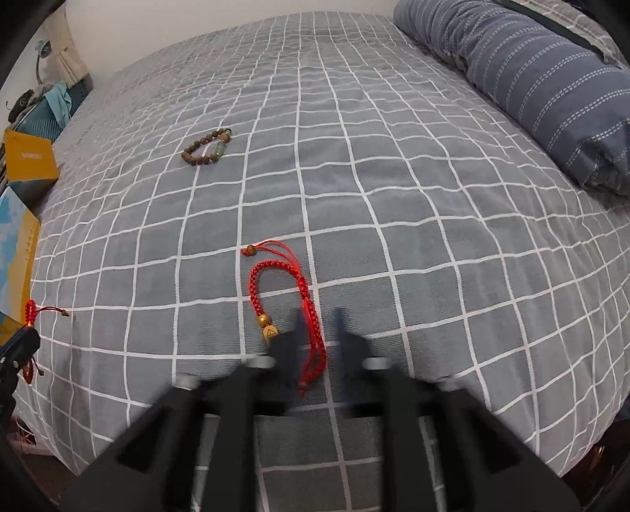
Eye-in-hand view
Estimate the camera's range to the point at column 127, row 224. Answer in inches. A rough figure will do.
Maybe 7 in.
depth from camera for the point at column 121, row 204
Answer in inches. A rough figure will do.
That's 8 in.
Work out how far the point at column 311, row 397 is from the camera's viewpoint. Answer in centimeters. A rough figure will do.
Roughly 12 cm.
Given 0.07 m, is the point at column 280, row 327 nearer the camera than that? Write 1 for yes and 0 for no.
0
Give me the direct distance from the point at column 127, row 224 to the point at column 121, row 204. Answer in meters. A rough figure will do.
About 0.04 m.
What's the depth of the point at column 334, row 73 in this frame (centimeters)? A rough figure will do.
The depth is 34 cm.
